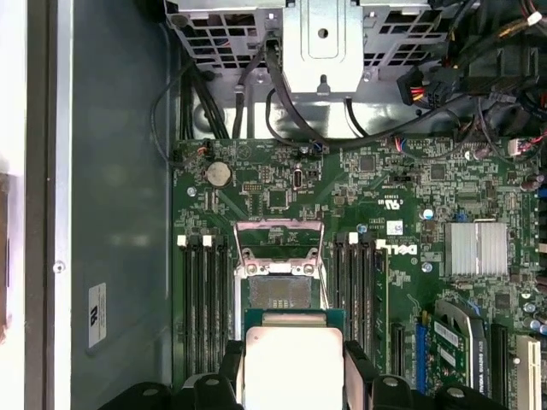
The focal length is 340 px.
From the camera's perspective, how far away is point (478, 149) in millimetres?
276

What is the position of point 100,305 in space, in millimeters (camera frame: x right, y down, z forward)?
(-92, 51, 177)

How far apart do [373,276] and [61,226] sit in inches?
8.77

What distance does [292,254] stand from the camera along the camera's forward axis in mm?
281

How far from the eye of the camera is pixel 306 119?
0.297 metres

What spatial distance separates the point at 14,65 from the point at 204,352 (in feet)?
1.042

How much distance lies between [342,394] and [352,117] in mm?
214

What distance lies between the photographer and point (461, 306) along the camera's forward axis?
0.229 m

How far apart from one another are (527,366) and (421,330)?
86 millimetres

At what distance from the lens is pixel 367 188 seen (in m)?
0.280

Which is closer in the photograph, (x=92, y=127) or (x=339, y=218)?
(x=92, y=127)

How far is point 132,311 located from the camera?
21.4 centimetres

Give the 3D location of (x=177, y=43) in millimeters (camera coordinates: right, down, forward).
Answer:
(-84, -143, 291)

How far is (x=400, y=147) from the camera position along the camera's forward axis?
0.858ft

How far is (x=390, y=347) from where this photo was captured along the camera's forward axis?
27.4 centimetres

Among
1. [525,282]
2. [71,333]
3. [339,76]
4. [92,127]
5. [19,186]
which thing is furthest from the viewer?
[19,186]

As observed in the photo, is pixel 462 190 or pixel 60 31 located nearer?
pixel 60 31

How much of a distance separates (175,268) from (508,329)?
278 millimetres

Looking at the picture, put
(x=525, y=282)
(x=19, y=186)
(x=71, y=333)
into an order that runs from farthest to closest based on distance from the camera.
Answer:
(x=19, y=186) → (x=525, y=282) → (x=71, y=333)

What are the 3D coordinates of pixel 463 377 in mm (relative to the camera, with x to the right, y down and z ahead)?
(119, 106, 210)

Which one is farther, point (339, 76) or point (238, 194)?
point (238, 194)

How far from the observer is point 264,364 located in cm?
14.2

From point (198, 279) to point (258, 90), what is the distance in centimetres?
17.2
